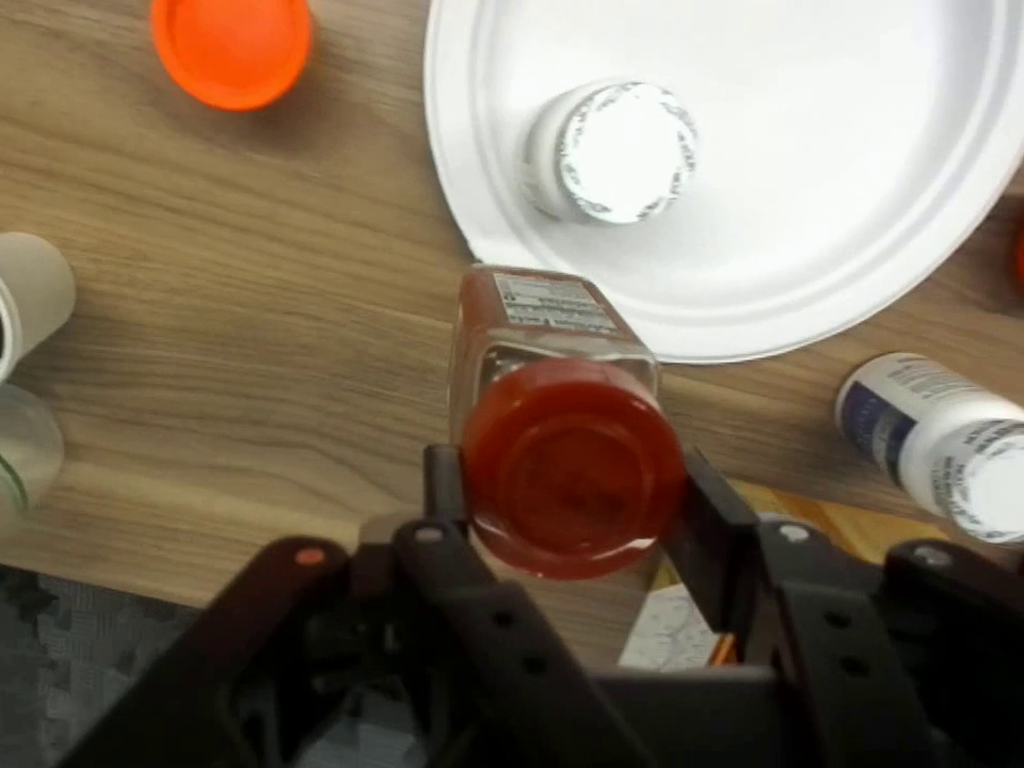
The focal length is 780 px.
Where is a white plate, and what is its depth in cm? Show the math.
Pixel: (847, 149)
Endpoints: (440, 182), (1009, 182)
Size in pixels = 1009 - 440 = 569 px
Physical size ~ 20.6 cm
Depth = focal length * physical size / size in pixels = 780 * 20.6 / 569 = 28.2 cm
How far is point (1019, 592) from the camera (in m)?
0.110
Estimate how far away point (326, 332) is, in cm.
33.6
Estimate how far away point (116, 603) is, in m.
0.592
